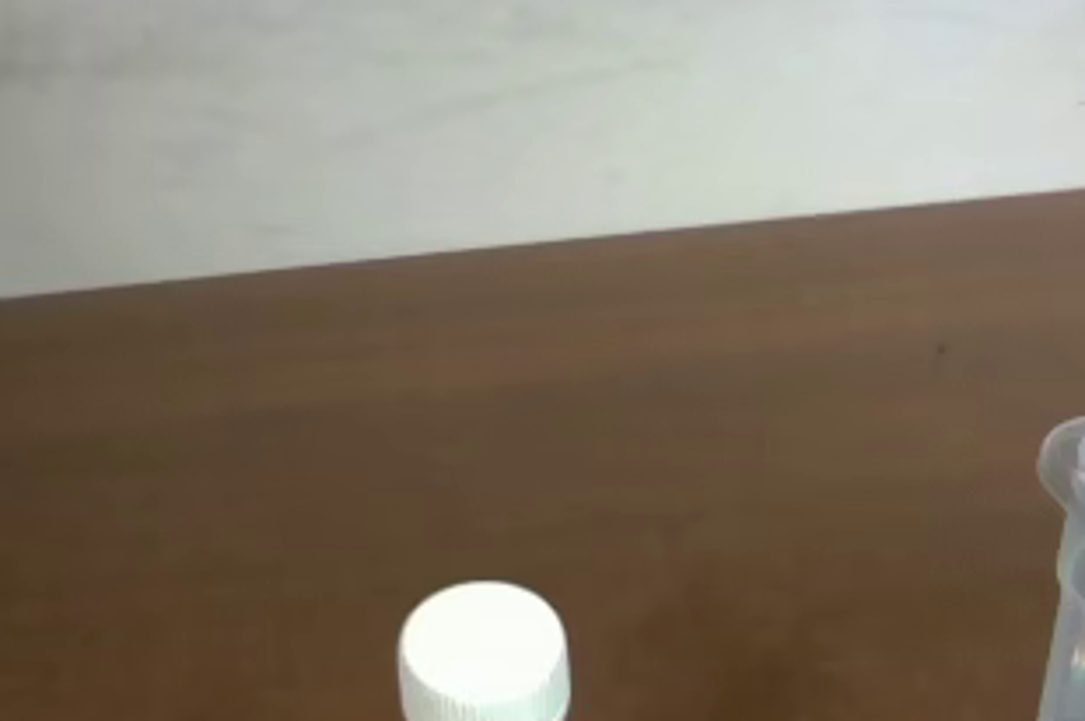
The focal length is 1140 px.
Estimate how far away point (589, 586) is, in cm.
38.0
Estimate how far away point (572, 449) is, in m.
0.453
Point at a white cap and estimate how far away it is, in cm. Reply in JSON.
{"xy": [484, 635], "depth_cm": 20.0}
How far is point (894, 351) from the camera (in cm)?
50.5
